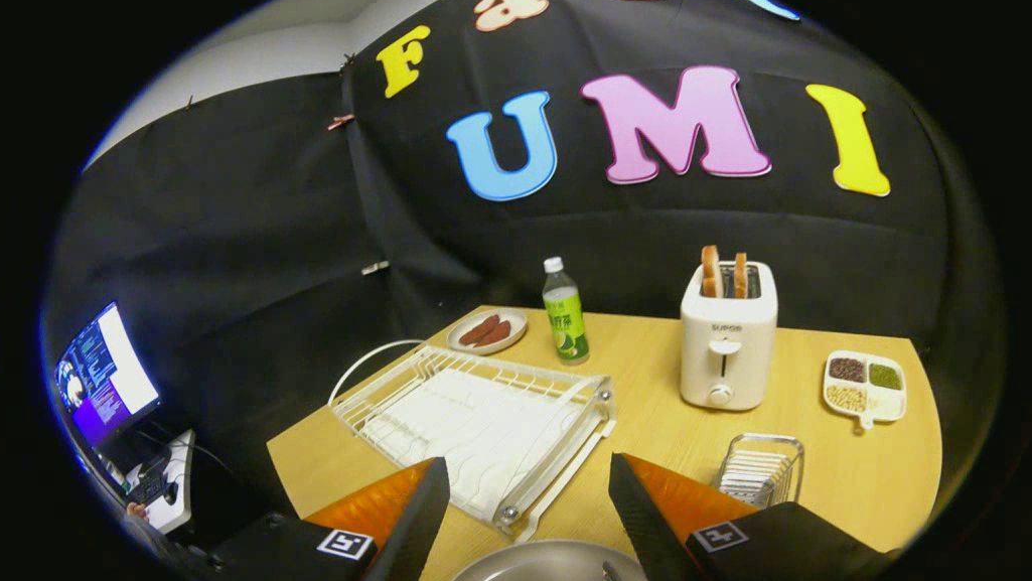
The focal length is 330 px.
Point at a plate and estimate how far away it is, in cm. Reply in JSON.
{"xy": [514, 315], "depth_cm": 78.5}
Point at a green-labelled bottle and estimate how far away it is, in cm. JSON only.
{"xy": [559, 285], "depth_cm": 51.5}
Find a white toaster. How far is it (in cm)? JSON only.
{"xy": [729, 325], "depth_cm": 32.3}
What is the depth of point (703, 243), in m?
0.58
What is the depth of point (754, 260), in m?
0.55
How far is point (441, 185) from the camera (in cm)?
81.0
